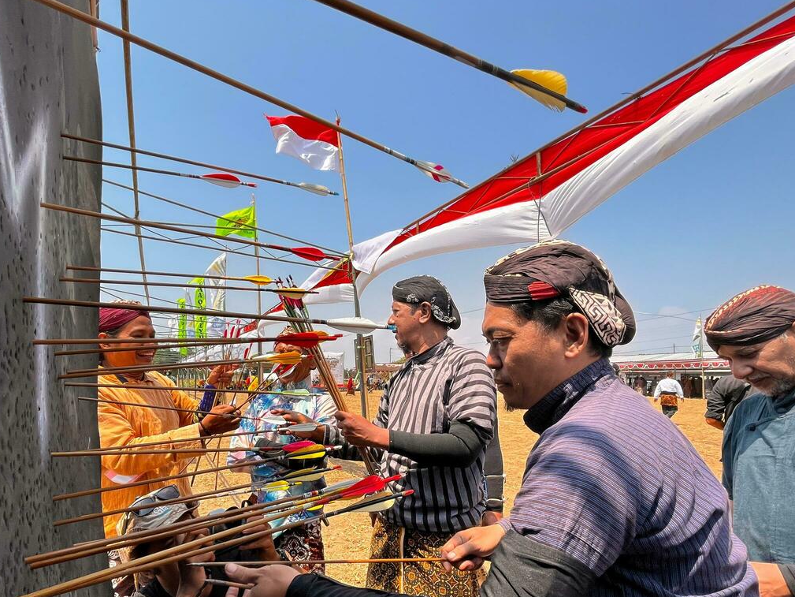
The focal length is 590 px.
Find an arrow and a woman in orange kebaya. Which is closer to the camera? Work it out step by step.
Arrow: at (178, 554), depth ≈ 83.4 cm
Woman in orange kebaya: at (145, 419), depth ≈ 215.7 cm
Compare the depths: 83.4 < 215.7
Closer: arrow
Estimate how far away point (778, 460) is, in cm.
166.6
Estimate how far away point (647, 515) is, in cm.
98.5
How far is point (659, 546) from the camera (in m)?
0.996
